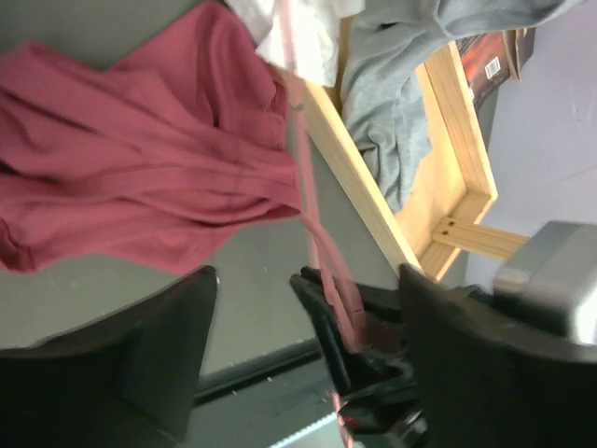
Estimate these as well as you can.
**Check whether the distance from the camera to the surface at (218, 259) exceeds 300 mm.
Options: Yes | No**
Yes

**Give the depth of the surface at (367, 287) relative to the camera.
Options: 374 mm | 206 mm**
206 mm

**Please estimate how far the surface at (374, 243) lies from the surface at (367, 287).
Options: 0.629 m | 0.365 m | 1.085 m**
0.365 m

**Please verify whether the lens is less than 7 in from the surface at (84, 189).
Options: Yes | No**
No

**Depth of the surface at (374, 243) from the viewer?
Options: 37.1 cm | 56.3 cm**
56.3 cm

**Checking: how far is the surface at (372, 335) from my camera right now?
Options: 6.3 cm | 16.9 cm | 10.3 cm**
16.9 cm

